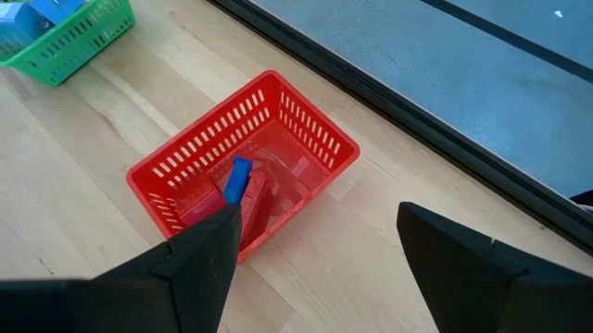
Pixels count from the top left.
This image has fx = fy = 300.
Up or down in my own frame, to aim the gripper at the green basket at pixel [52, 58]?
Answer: Up.
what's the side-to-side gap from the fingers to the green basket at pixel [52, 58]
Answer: Left: 10.5 inches.
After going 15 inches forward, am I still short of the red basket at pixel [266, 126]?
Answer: No.
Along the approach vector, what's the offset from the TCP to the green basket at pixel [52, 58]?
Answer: ~9.3 inches.
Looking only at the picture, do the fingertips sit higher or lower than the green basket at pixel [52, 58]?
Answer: Lower.
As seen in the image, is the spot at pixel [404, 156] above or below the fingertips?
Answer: Above.
